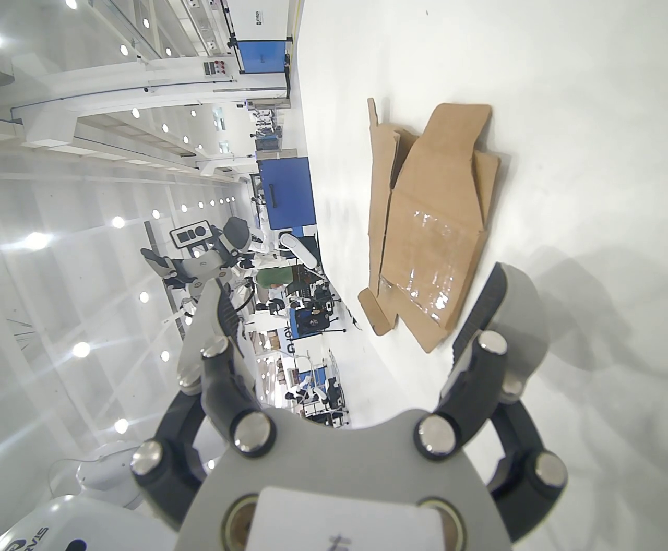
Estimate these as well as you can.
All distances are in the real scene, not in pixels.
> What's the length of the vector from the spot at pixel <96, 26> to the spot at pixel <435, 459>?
715.6 cm
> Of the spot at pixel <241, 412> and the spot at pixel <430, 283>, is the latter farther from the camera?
yes
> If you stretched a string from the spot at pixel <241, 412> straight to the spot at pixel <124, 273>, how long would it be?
632.9 cm
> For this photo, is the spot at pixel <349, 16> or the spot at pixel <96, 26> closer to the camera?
the spot at pixel <349, 16>
